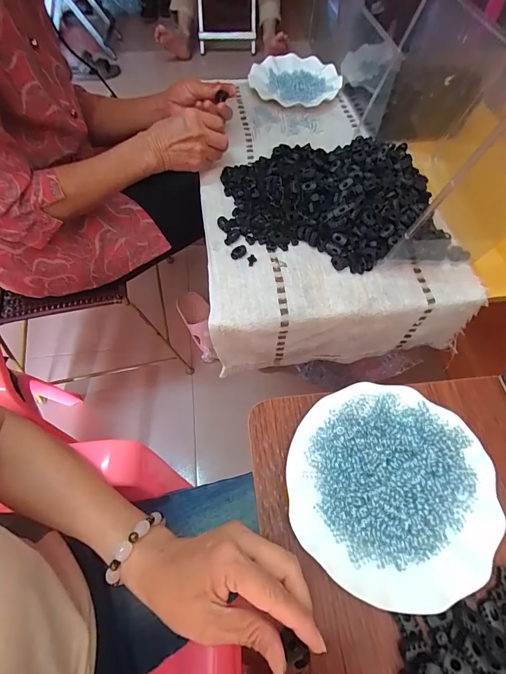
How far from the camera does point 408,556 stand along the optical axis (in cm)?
29.6

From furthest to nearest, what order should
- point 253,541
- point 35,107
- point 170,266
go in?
point 170,266 > point 35,107 > point 253,541

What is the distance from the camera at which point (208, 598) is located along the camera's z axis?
0.801 feet

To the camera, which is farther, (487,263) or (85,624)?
(487,263)

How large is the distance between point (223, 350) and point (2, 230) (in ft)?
1.099

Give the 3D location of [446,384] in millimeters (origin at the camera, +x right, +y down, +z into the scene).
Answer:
(214, 52, 394)

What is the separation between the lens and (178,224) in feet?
2.209

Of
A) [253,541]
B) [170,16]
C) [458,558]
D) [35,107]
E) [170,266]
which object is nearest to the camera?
[253,541]

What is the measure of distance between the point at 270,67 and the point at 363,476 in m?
0.760

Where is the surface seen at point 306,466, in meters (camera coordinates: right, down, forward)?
(0.050, 0.120, 0.329)

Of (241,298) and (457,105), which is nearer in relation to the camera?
(241,298)

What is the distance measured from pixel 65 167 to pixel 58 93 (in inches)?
5.13

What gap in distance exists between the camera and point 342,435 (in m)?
0.336

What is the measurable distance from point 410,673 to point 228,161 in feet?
2.118

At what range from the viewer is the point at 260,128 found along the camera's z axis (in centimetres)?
64.3

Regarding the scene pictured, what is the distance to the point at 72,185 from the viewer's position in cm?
48.1

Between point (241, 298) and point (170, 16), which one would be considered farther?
point (170, 16)

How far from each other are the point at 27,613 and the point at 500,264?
631mm

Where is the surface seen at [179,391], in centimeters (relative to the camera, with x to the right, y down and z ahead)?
(-19.8, 14.6, 95.6)

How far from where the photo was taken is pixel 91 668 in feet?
1.031

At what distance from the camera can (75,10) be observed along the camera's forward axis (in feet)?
4.765

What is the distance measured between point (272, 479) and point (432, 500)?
0.469ft

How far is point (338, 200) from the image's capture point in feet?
1.715
